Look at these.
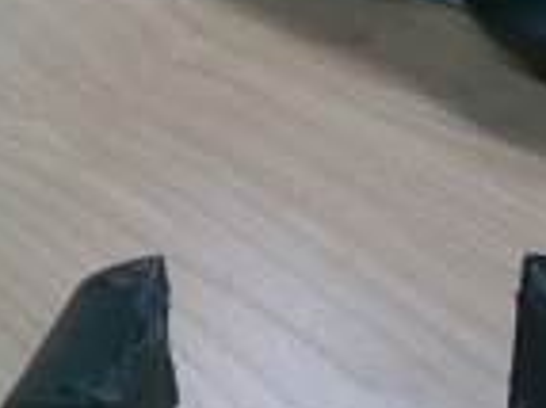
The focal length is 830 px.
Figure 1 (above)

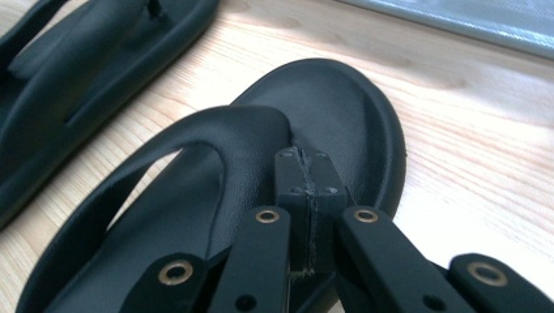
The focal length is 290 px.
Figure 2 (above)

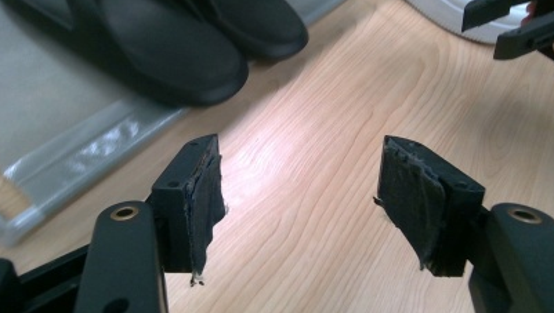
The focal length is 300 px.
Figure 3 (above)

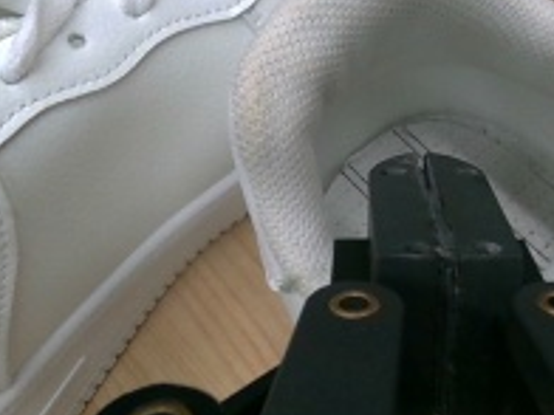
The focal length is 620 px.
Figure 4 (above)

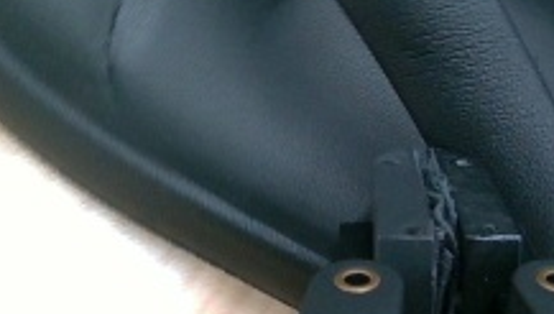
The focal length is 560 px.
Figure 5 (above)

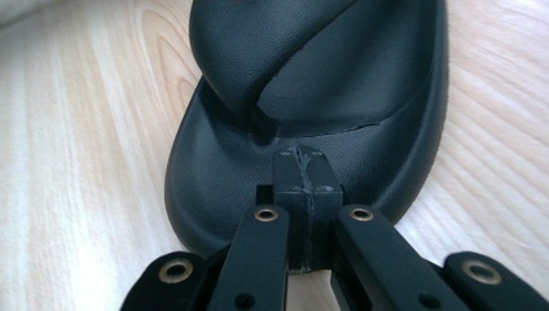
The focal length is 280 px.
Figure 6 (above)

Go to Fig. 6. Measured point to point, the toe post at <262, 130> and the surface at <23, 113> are 7 inches apart.
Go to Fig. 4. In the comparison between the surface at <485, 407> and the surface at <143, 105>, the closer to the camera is the surface at <485, 407>.
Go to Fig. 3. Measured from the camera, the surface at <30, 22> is 10 inches away.
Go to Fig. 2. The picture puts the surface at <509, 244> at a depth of 5 inches.
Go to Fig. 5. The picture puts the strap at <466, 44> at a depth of 4 inches.
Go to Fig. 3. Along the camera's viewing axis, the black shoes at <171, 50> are 9 inches out.
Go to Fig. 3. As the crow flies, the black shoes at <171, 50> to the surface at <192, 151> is 7 inches.
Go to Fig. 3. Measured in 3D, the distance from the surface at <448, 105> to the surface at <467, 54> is 5 inches.
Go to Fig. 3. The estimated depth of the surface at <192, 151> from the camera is 4 inches.
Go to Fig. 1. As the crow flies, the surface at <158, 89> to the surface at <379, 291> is 4 inches.
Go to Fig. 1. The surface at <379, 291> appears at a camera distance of 8 inches.
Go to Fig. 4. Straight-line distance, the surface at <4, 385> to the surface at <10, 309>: 1 inch.
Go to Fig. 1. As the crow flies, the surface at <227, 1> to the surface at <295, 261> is 5 inches.
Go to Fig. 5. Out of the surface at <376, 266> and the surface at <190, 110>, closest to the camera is the surface at <376, 266>.
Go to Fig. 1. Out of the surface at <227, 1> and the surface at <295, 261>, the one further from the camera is the surface at <227, 1>.
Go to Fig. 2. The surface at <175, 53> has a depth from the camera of 8 inches.
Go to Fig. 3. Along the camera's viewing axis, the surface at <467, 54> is 16 inches out.
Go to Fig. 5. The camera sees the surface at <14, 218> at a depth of 5 inches.
